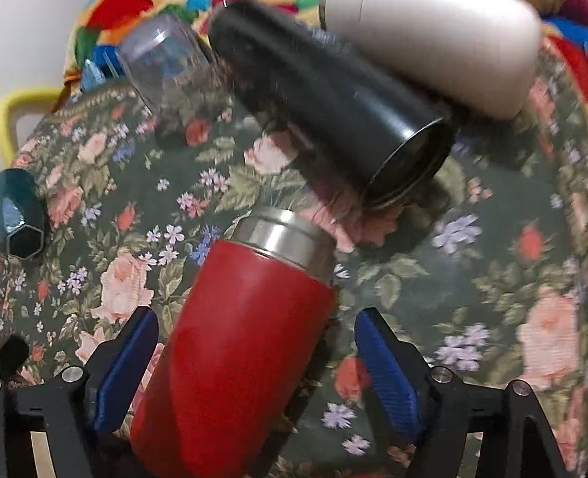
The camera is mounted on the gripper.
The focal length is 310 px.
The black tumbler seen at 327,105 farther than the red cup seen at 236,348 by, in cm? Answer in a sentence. The distance from the camera to the black tumbler seen at 327,105 minus the distance to the red cup seen at 236,348 comes out to 2.9 cm.
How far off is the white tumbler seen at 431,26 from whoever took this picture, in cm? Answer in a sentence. The estimated depth of the white tumbler seen at 431,26 from the camera is 12.7 cm.
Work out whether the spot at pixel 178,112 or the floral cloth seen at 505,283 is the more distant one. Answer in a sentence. Of the spot at pixel 178,112 and the floral cloth seen at 505,283, the more distant from the viewpoint is the spot at pixel 178,112.
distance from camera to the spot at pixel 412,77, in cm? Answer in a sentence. The picture puts the spot at pixel 412,77 at a depth of 17.1 cm.
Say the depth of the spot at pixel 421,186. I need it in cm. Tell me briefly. The depth of the spot at pixel 421,186 is 16.6 cm.
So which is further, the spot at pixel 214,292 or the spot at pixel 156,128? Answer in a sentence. When the spot at pixel 214,292 and the spot at pixel 156,128 are compared by camera distance, the farther is the spot at pixel 156,128.
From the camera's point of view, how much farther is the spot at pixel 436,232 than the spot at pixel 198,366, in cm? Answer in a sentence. Depth-wise, the spot at pixel 436,232 exceeds the spot at pixel 198,366 by 5.2 cm.
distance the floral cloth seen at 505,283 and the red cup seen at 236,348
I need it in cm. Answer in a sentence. The 3D distance between the floral cloth seen at 505,283 and the red cup seen at 236,348 comes to 14.1 cm.
